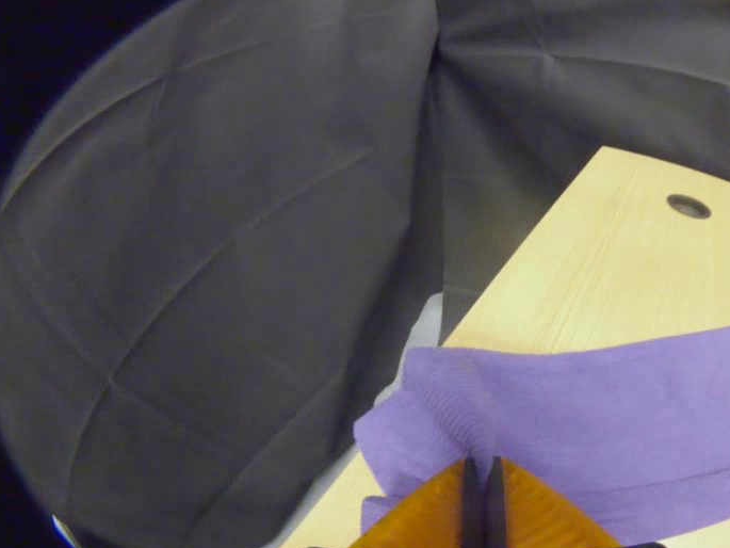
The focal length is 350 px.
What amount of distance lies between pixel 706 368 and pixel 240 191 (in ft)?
2.070

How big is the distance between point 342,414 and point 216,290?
0.472 meters

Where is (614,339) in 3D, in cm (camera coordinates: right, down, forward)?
(17.7, 5.0, 19.2)

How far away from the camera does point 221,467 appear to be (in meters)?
0.564

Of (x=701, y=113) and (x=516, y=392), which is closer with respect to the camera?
(x=516, y=392)

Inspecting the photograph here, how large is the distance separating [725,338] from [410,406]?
23.7cm

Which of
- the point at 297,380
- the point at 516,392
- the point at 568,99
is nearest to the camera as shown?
the point at 516,392

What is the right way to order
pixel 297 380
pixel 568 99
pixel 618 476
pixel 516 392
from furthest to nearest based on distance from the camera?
pixel 297 380
pixel 568 99
pixel 516 392
pixel 618 476

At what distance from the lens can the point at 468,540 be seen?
2.46 inches

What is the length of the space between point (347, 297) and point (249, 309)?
22.5cm

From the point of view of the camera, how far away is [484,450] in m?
0.131

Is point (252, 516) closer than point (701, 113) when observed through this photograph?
No

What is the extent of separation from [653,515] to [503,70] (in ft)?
2.612

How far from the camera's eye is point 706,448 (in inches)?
3.47

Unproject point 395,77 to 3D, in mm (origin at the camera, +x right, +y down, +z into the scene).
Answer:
(19, -483, 629)

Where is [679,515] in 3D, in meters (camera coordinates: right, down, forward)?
(0.133, 0.126, 0.065)

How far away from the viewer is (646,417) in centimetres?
12.3

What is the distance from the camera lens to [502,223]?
0.794m

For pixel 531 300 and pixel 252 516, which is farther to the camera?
pixel 252 516

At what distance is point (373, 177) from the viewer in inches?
27.49

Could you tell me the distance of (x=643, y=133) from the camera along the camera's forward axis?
0.399 meters

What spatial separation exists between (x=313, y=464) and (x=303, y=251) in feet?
1.896

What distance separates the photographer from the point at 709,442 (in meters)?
0.090
